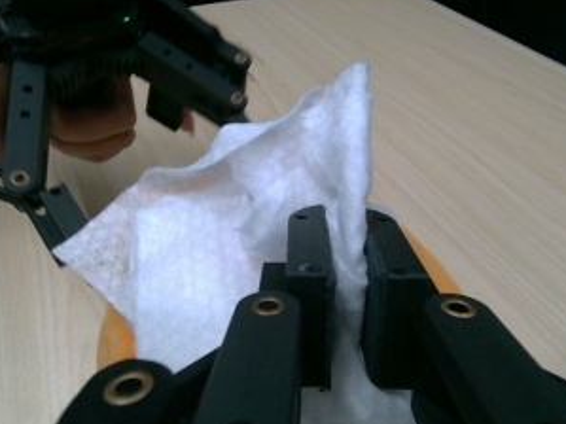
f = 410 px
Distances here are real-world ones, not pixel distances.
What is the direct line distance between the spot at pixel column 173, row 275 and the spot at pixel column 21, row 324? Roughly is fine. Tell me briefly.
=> About 6 inches.
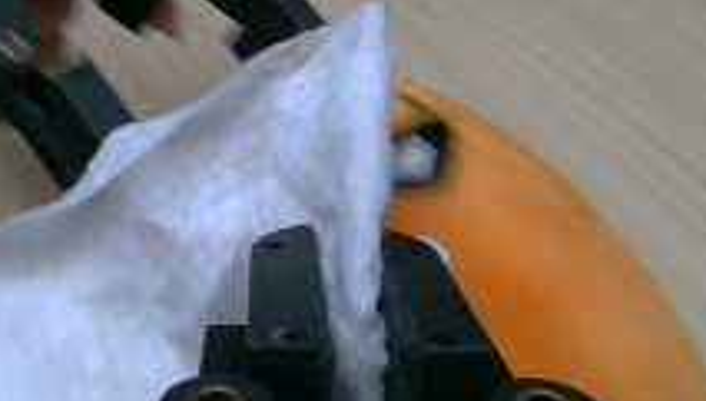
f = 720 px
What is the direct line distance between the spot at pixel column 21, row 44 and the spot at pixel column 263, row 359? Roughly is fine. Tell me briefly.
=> About 4 inches.
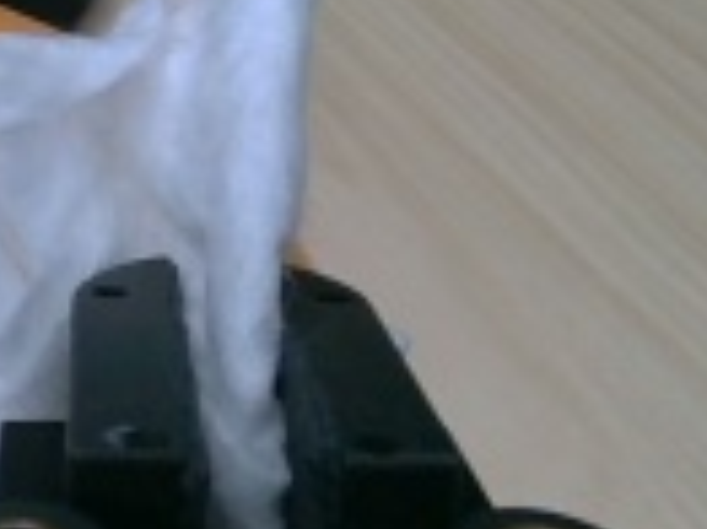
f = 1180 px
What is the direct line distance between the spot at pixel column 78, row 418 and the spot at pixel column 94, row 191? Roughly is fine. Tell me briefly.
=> About 2 inches.
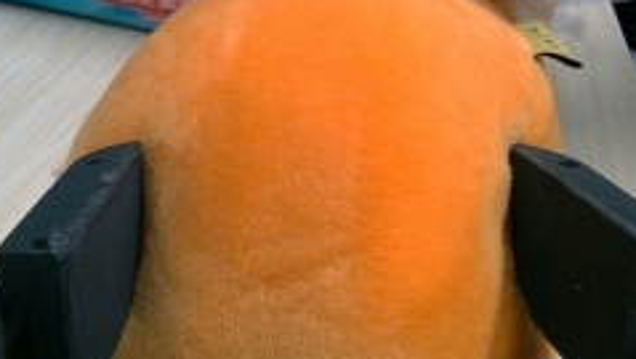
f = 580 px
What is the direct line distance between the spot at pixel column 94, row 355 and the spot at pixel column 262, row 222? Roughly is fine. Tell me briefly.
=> About 1 inch.
